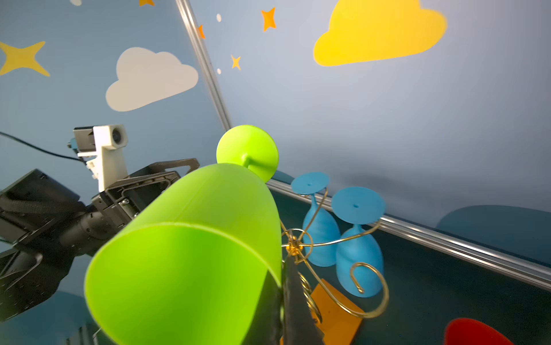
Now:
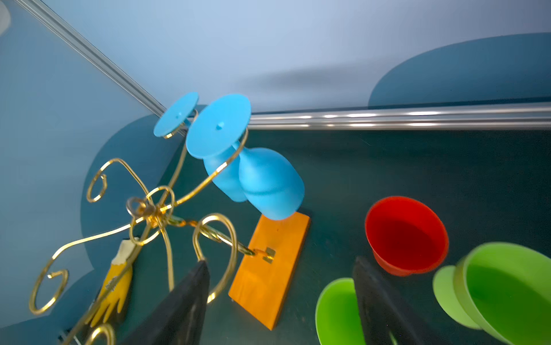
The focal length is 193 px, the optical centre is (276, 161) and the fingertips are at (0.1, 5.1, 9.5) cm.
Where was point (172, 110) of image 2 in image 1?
[305, 178]
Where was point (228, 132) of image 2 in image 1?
[364, 214]
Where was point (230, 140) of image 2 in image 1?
[366, 220]
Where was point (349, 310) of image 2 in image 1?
out of view
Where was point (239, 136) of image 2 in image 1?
[375, 219]
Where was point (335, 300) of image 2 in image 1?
out of view
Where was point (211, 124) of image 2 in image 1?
[349, 202]
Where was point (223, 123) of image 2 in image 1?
[360, 205]
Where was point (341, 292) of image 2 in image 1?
out of view
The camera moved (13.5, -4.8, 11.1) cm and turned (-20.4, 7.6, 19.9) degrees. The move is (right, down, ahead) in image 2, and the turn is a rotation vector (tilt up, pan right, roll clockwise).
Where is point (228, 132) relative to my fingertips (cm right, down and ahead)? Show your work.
Match in image 1: (364, 214)
Lens distortion: small
With the camera's turn undone = (364, 214) rotated by (20.4, -7.6, -19.9) degrees = (335, 118)
Parallax in x = 335 - 228 = 107 px
Pixels from centre = 335 - 276 = 59 px
Depth = (focal length * move right - pixels from centre * move ahead) / parallax = (193 * 13.5 - 59 * 11.1) / 107 = (2605.5 - 654.9) / 107 = 1950.6 / 107 = 18.2 cm
Right of the camera: about -4.5 cm
Down from the camera: about -2.5 cm
Offset = (right, down, depth) - fingertips = (-4.5, -2.5, 18.2) - (0.1, 5.1, 9.5) = (-4.6, -7.6, 8.7) cm
Would closing now pinch that exact spot? no
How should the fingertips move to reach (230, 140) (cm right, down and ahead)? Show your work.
Match in image 1: (366, 220)
Lens distortion: small
With the camera's turn undone = (366, 220) rotated by (20.4, -7.6, -19.9) degrees = (338, 122)
Parallax in x = 338 - 230 = 108 px
Pixels from centre = 338 - 276 = 62 px
Depth = (focal length * move right - pixels from centre * move ahead) / parallax = (193 * 13.5 - 62 * 11.1) / 108 = (2605.5 - 688.2) / 108 = 1917.3 / 108 = 17.8 cm
Right of the camera = (x - centre x) * depth / focal length = (230 - 276) * 17.8 / 193 = -4.2 cm
Down from the camera = (y - centre y) * depth / focal length = (140 - 161) * 17.8 / 193 = -1.9 cm
Offset = (right, down, depth) - fingertips = (-4.2, -1.9, 17.8) - (0.1, 5.1, 9.5) = (-4.3, -7.0, 8.3) cm
Would closing now pinch that exact spot? no
